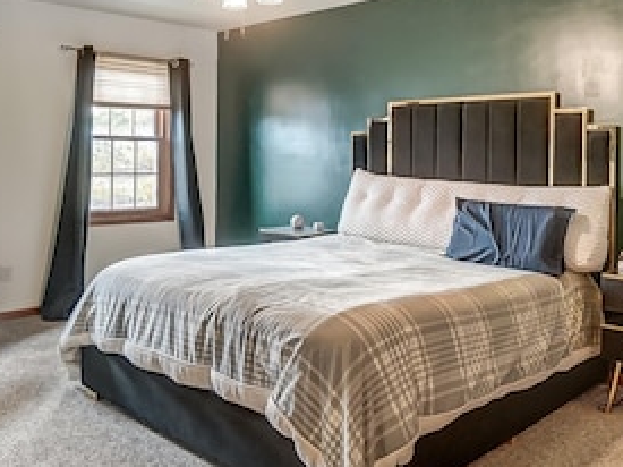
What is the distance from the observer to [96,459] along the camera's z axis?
2.98 metres

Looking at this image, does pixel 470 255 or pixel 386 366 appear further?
pixel 470 255

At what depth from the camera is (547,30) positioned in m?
3.92

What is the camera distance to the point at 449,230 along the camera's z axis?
13.2 feet

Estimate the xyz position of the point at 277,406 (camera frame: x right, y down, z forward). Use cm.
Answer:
(-11, 61, 244)

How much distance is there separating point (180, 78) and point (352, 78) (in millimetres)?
1741

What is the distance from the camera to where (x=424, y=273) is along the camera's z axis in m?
3.31

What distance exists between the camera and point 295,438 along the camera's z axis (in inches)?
93.6

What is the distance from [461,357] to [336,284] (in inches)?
25.0

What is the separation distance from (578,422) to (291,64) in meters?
3.77

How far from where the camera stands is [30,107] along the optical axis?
5.26 metres

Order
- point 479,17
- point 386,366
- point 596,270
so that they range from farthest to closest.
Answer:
point 479,17 → point 596,270 → point 386,366

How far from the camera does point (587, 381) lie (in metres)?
3.64

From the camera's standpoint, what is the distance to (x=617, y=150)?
12.0ft

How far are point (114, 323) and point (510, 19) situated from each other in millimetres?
3034

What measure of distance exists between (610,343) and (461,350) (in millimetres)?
1146

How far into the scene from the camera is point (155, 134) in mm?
6137

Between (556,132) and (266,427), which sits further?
(556,132)

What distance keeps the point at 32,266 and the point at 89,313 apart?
86.1 inches

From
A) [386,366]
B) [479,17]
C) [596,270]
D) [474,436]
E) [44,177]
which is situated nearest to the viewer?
[386,366]

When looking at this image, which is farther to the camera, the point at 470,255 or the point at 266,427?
the point at 470,255

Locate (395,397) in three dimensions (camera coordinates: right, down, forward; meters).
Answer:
(0.31, 0.58, 2.40)

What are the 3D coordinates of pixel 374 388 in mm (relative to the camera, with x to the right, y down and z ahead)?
(231, 530, 2335)
